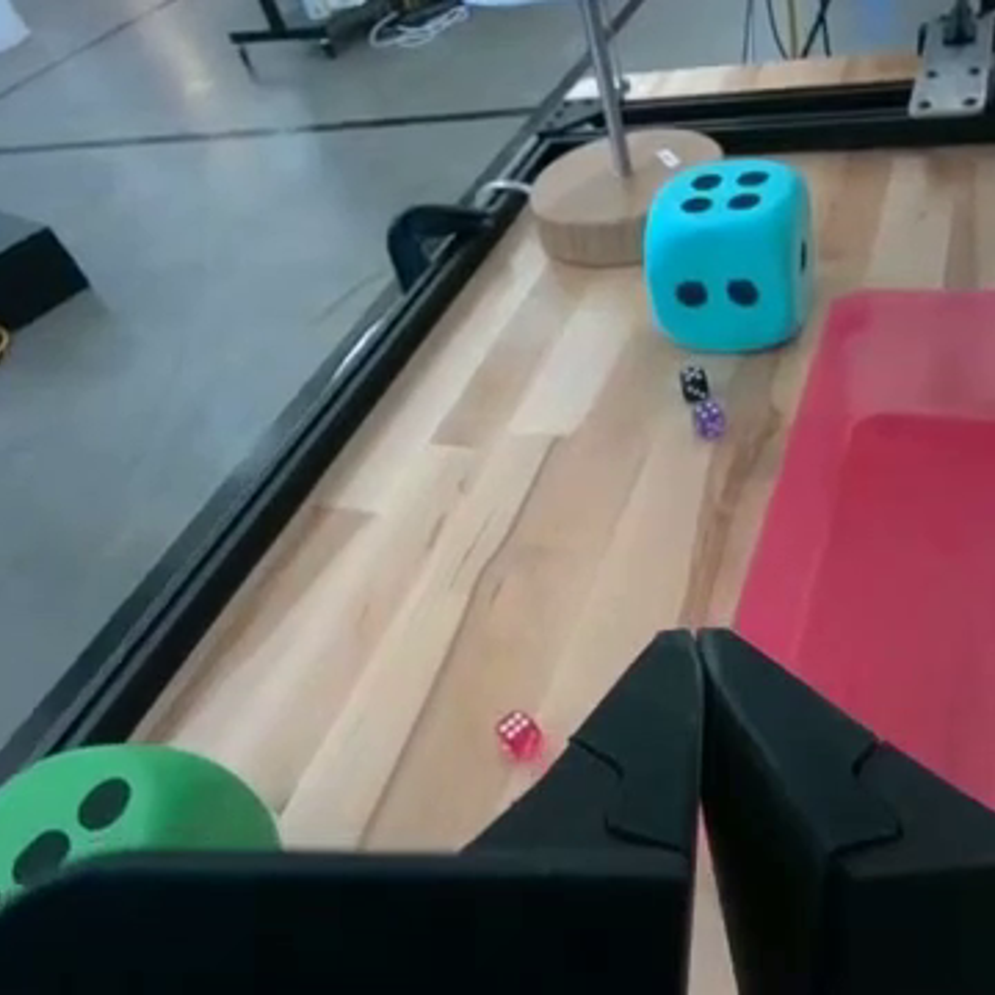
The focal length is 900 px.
Seen from the camera, to align the gripper with the teal die at (728, 230), should I move the gripper left or right?
right
Suppose the bright green die at (114, 800) and the tiny purple die at (708, 415) traded spots. Would the bright green die at (114, 800) then be nearer the camera than the tiny purple die at (708, 415)?
no
To make 'the tiny purple die at (708, 415) is ___ the camera than the bright green die at (114, 800)' false, which would you put in the blank, closer to or farther from?
closer to
Someone named the side of the bright green die at (114, 800) that the teal die at (728, 230) is on and got it wrong. Which side did they name, left or right?
left
From the camera's view, a person staring at the tiny purple die at (708, 415) hears 'look at the bright green die at (114, 800)'. Which way do they turn, right or left?
left
Where would the tiny purple die at (708, 415) land, top or bottom, once the image is given a quarter-turn clockwise?
bottom
